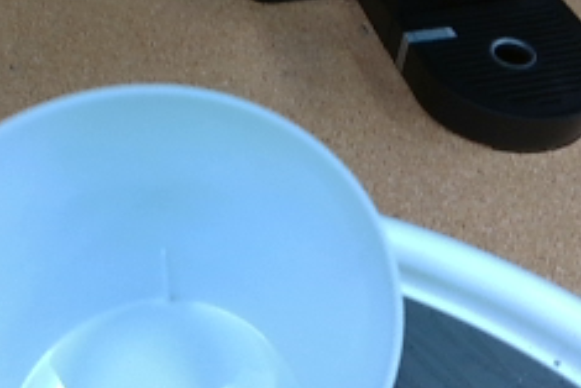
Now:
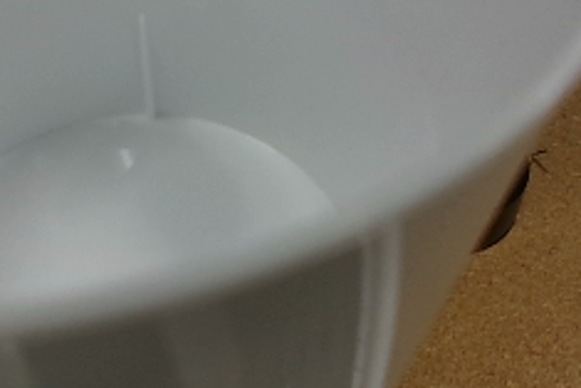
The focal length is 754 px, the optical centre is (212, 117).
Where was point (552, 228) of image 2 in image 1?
out of view
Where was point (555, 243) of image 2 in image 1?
out of view
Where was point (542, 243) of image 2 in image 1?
out of view
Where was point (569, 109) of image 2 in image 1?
out of view
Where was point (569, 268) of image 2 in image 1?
out of view
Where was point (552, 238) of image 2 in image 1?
out of view
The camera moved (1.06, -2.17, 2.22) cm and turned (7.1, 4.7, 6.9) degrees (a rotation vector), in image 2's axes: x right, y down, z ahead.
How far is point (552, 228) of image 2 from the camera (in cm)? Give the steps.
In image 1: out of view, so can't triangulate
Depth by eye ≈ 45.9 cm
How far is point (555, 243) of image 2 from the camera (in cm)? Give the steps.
In image 1: out of view, so can't triangulate
Depth by eye ≈ 45.0 cm
